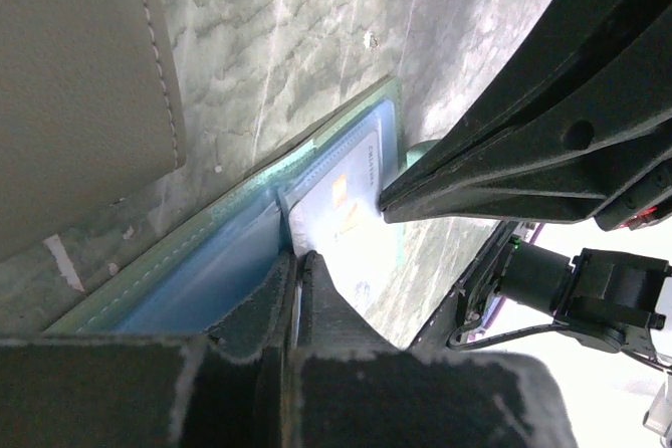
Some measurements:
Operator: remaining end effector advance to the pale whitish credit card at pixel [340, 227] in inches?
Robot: about 0.6 inches
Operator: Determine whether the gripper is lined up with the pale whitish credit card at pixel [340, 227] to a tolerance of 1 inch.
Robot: yep
